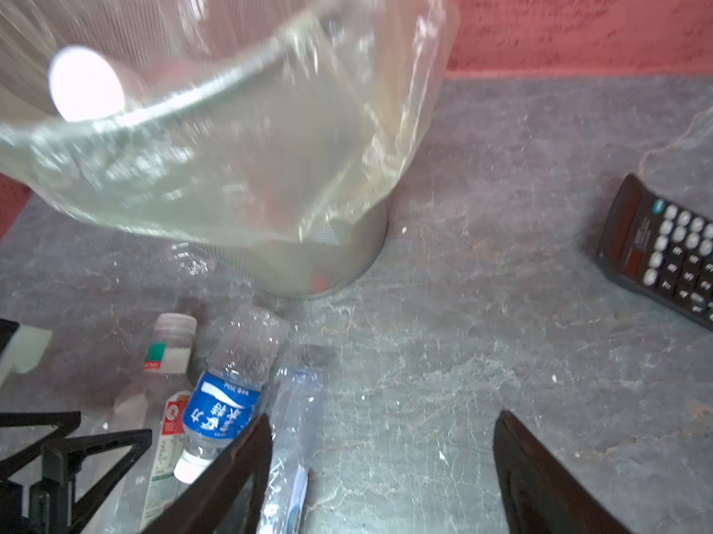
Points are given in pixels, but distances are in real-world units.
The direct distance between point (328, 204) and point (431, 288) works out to 8.9 inches.
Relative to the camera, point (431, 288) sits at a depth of 14.3 inches.
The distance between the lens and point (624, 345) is 11.8 inches.
